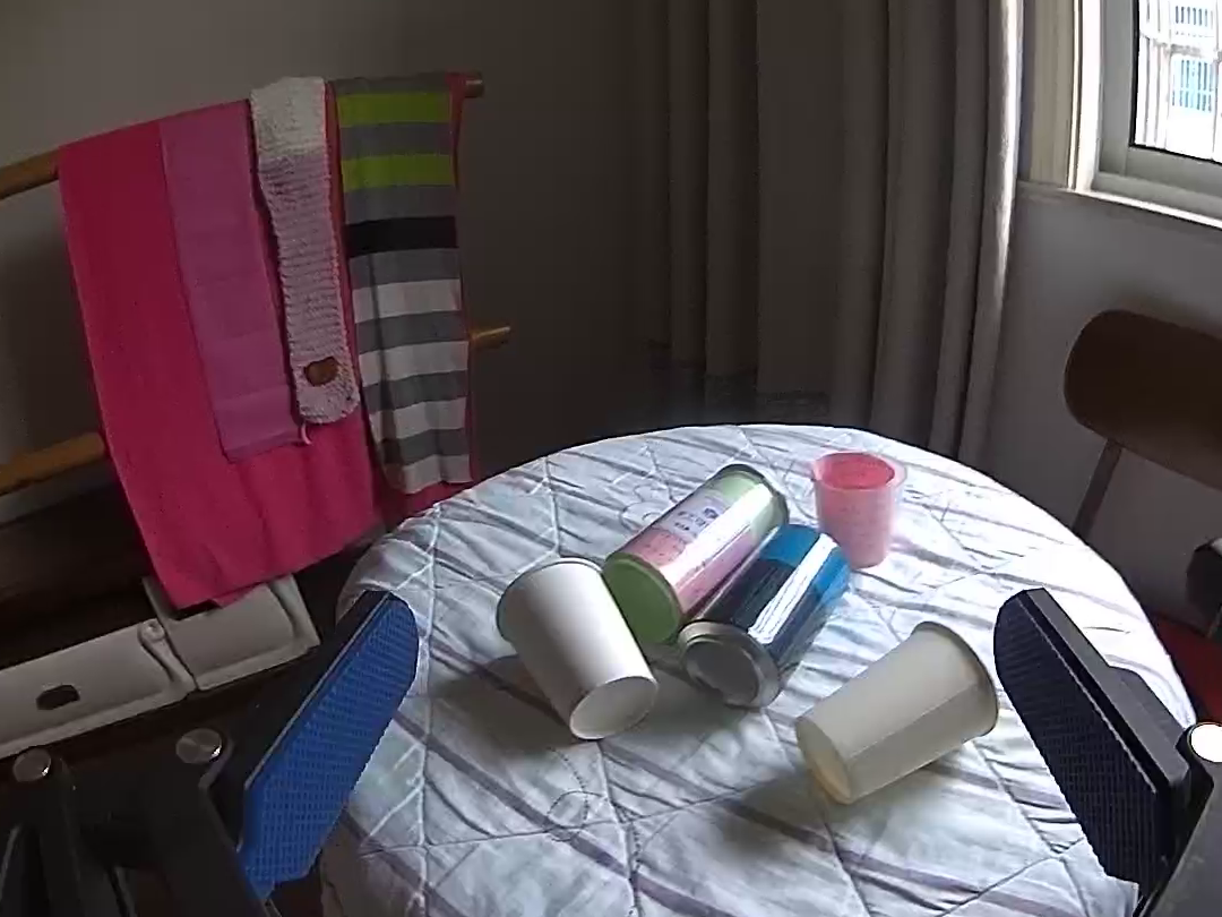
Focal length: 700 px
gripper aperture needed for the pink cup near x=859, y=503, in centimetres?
5.8cm.
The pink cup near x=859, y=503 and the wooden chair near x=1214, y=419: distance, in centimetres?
60.8cm.
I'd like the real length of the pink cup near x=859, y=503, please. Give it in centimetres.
9.1cm.
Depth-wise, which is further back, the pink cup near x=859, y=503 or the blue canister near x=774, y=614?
The pink cup.
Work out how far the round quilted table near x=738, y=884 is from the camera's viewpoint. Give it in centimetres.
26.4cm.
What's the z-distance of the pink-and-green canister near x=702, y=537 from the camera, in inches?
17.1in.
